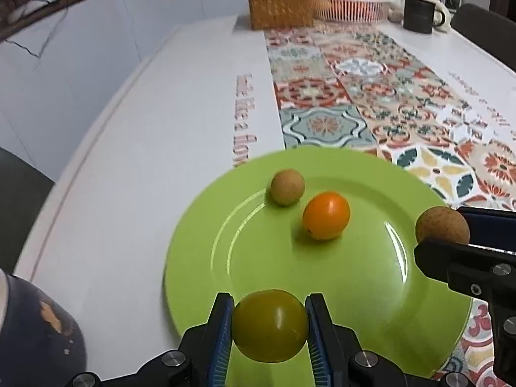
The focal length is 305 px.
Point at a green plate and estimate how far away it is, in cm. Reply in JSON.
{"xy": [253, 265], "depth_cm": 21.8}
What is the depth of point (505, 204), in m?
0.236
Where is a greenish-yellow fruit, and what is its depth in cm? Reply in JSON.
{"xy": [270, 327], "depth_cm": 10.2}
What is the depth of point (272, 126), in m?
0.341
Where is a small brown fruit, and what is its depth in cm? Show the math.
Pixel: (288, 187)
Edges: (279, 206), (294, 169)
Size in the image = √((294 − 279)² + (206 − 169)²) = 40 px
Real size ≈ 3.1 cm
Distance = focal length × real size / size in the image = 305 × 3.1 / 40 = 23.6 cm
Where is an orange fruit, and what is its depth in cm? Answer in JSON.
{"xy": [326, 216], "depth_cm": 20.8}
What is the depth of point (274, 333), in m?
0.102
